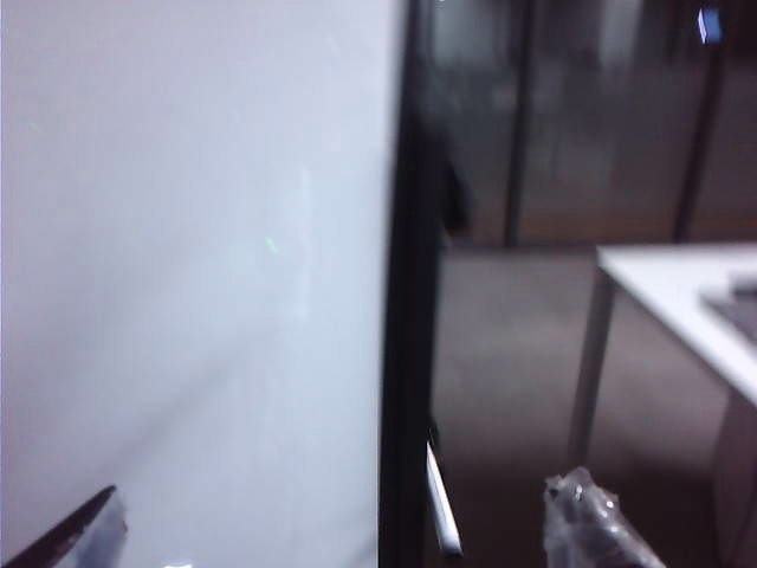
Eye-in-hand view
If the whiteboard at x=188, y=236 were pushed sideways toward the image's nearest edge, would it go right or left?
Left.
If this photo were mirrored left to right, would the part of the whiteboard at x=188, y=236 end up on the right half?
Yes.
